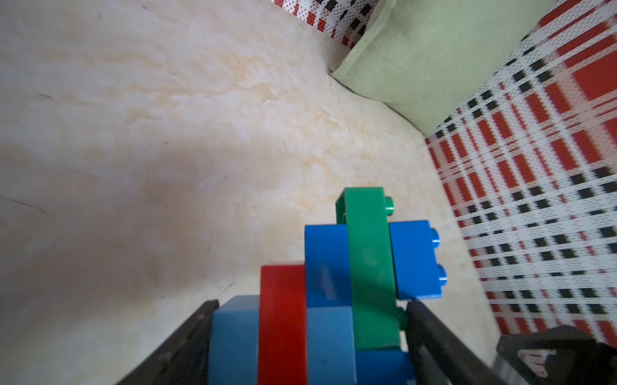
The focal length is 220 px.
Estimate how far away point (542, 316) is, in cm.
51.4
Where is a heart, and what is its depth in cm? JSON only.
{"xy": [328, 267], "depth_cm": 8.6}
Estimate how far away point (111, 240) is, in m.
0.154
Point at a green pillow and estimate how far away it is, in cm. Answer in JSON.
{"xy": [434, 60], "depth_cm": 39.1}
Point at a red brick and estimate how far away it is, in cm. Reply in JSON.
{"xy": [281, 316], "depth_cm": 7.9}
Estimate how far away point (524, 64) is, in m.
0.519
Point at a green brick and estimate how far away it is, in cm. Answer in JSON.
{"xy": [367, 260], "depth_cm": 8.8}
